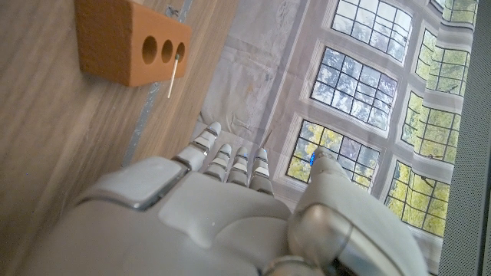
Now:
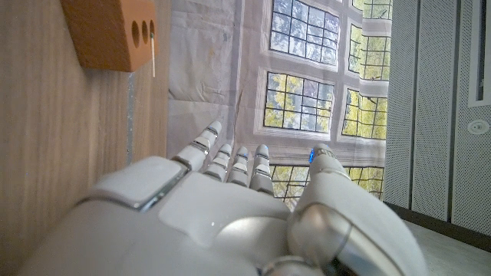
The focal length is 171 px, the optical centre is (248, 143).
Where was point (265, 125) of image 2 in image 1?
[287, 174]
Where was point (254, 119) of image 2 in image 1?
[277, 165]
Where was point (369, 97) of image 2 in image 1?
[424, 177]
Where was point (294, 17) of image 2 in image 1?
[344, 72]
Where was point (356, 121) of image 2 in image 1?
[403, 202]
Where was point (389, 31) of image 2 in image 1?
[459, 108]
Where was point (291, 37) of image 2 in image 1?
[337, 91]
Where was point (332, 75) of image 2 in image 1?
[379, 140]
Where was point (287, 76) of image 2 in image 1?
[324, 128]
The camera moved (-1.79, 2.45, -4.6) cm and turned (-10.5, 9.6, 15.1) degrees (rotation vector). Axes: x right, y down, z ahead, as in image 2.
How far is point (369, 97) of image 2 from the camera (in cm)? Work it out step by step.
In image 1: (424, 177)
Lens distortion: small
With the camera's turn undone = (424, 177) rotated by (10.5, -9.6, -15.1) degrees = (373, 106)
Parallax in y = 106 - 97 = 9 px, too small to triangulate
Depth ~ 73.8 cm
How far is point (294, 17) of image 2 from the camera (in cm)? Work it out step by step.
In image 1: (344, 72)
Lens distortion: small, but non-square pixels can throw off triangulation
Depth ~ 56.8 cm
